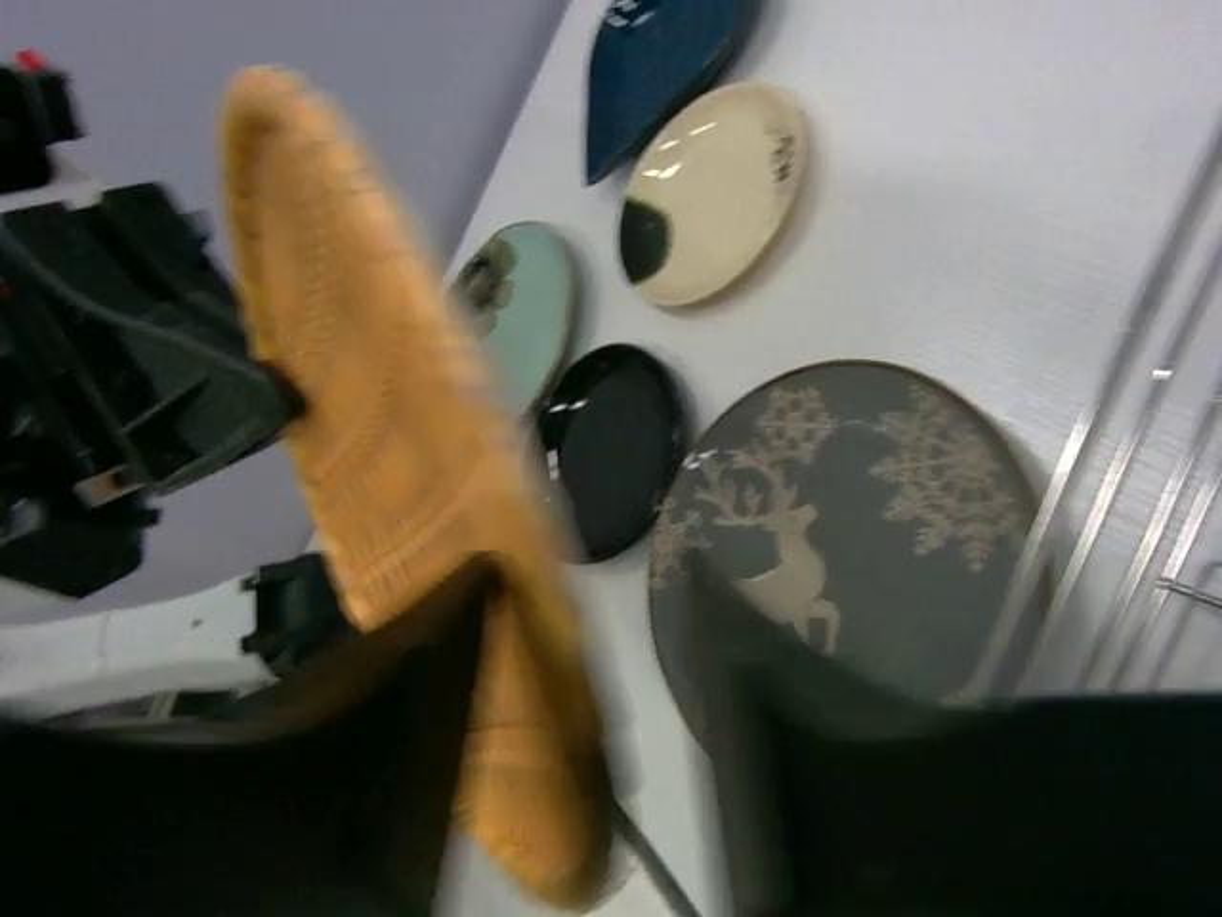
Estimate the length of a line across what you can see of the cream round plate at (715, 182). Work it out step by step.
Physical size ≈ 15.0 cm
Edge pixels: (629, 274), (796, 107)
Apparent size = √((796 - 629)² + (274 - 107)²) = 236 px
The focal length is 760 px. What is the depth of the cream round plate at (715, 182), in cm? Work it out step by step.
Depth = focal length × physical size / apparent size = 760 × 15.0 / 236 = 48.3 cm
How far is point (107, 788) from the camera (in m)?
0.038
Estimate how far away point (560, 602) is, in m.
0.127
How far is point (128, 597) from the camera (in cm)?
77.2
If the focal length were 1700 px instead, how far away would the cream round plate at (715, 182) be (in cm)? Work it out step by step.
Depth = focal length × physical size / apparent size = 1700 × 15.0 / 236 = 108.1 cm
